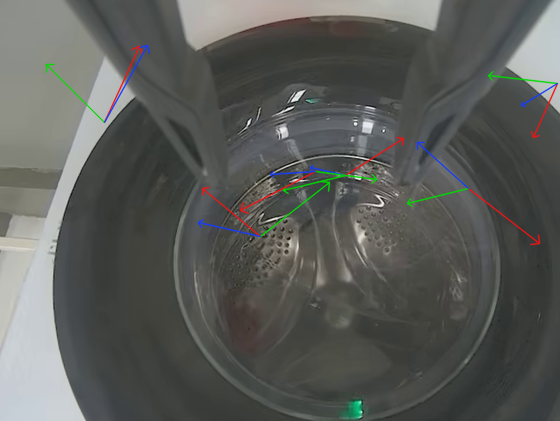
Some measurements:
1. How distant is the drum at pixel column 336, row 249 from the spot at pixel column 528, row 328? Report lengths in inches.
around 7 inches
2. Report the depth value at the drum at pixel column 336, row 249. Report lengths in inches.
around 16 inches
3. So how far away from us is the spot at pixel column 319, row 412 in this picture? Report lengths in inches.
around 12 inches
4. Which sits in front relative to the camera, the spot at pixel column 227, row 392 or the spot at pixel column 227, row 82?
the spot at pixel column 227, row 392
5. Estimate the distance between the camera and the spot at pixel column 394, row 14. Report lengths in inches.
around 19 inches
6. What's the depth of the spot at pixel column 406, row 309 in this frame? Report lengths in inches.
around 15 inches
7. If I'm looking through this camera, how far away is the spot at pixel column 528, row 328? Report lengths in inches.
around 12 inches
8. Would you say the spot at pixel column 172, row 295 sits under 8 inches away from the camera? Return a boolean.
false
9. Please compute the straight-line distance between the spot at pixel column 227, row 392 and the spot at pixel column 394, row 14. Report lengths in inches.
around 17 inches
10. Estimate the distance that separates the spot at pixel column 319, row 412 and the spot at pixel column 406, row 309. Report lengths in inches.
around 5 inches
